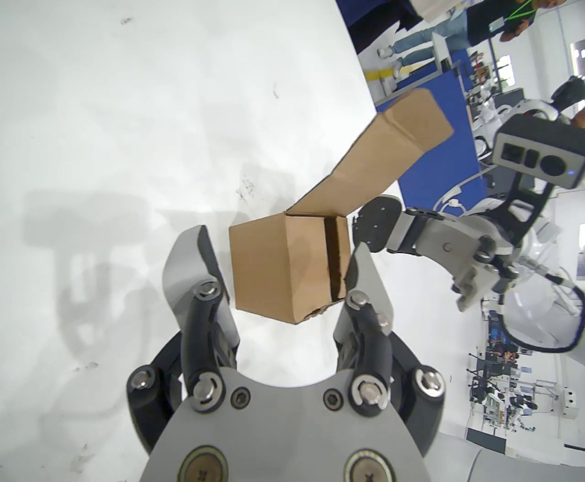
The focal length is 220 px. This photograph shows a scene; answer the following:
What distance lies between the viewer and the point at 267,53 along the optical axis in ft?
0.85

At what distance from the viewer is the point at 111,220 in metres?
0.15

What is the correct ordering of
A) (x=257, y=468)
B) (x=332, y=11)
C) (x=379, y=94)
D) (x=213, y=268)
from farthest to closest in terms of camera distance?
(x=379, y=94) → (x=332, y=11) → (x=213, y=268) → (x=257, y=468)

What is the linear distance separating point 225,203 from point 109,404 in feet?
0.58

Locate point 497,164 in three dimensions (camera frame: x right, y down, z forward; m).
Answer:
(0.187, -0.073, 0.179)

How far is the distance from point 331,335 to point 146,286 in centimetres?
24.6

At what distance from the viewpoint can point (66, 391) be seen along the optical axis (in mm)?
123

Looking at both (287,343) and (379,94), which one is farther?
(379,94)

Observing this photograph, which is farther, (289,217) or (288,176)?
(288,176)

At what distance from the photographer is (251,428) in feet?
0.17

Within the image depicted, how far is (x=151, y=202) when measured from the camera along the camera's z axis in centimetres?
16.7

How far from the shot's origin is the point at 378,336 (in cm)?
7.6

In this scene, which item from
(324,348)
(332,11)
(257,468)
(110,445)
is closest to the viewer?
(257,468)

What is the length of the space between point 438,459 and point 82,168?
51.2 cm

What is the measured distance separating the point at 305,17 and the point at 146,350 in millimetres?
484

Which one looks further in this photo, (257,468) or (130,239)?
(130,239)

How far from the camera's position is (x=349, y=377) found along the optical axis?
6.3 cm

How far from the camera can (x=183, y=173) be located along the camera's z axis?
18.5 centimetres

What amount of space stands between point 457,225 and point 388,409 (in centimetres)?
20.3

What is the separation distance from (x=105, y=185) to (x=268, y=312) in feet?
0.49

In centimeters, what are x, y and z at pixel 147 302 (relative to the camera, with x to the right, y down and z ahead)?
(-10.3, 4.2, 16.0)

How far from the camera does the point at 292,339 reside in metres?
0.26

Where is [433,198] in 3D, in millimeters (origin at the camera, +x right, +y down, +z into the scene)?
(676, -221, 975)
